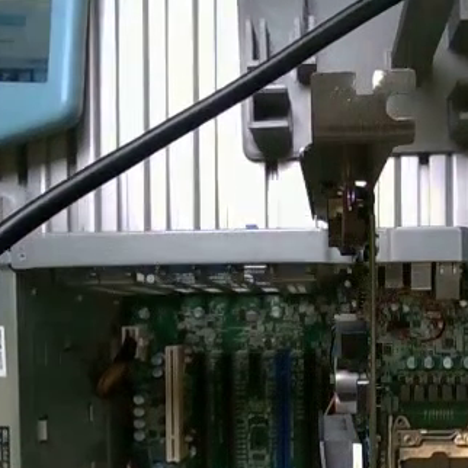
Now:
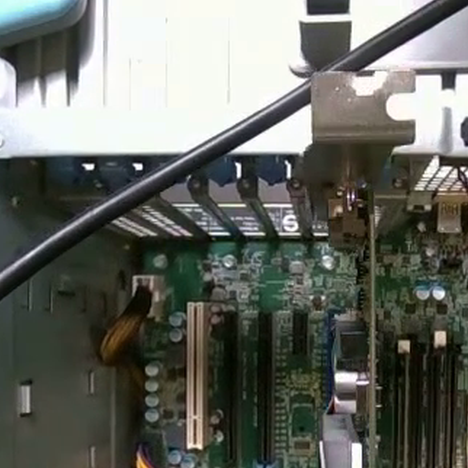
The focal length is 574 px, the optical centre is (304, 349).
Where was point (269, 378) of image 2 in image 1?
[231, 404]
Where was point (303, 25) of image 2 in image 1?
[252, 129]
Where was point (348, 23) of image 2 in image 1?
[288, 127]
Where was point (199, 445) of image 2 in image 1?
[177, 458]
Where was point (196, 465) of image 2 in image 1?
out of view
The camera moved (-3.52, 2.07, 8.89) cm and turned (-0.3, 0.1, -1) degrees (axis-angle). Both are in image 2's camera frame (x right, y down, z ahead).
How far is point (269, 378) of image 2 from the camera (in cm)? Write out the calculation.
In image 1: (231, 404)
Lens distortion: small
Without the rotation = (231, 404) rotated by (0.3, -0.1, 1) degrees = (229, 400)
Parallax in x = 229 - 269 = -40 px
Pixels from centre = 229 - 304 = -75 px
Depth = (focal length * move right - pixels from centre * move ahead) / parallax = (574 * (-3.52) - (-75) * 8.89) / (-40) = (-2020.48 - (-666.75)) / (-40) = -1353.73 / (-40) = 33.8 cm
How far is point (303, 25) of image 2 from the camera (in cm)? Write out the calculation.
In image 1: (252, 129)
Lens distortion: small
Without the rotation = (252, 129) rotated by (0.3, -0.1, 1) degrees = (255, 125)
Parallax in y = 125 - 25 = 100 px
Pixels from centre = 125 - 349 = -224 px
Depth = (focal length * move down - pixels from centre * move ahead) / parallax = (574 * 2.07 - (-224) * 8.89) / 100 = (1188.18 - (-1991.36)) / 100 = 3179.54 / 100 = 31.8 cm
